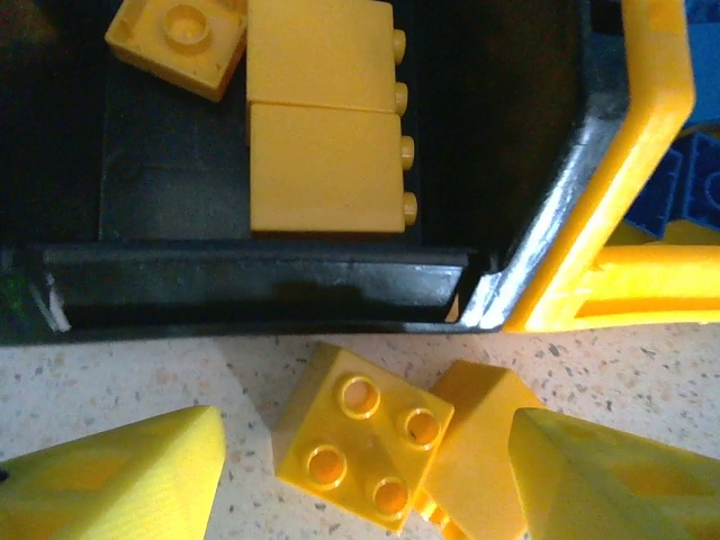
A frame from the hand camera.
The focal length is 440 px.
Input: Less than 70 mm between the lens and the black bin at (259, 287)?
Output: No.
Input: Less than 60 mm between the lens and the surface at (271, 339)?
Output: No.
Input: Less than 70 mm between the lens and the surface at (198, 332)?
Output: No.
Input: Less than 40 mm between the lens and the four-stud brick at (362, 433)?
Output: No.
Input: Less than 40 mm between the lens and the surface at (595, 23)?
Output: No.
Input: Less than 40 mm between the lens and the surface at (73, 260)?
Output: No.
